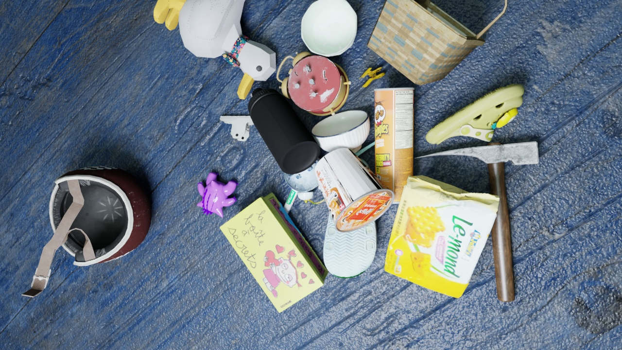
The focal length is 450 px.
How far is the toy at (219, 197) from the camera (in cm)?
100.9
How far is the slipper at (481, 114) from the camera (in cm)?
82.1
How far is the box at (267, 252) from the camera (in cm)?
94.0
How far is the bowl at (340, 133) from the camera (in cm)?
89.4
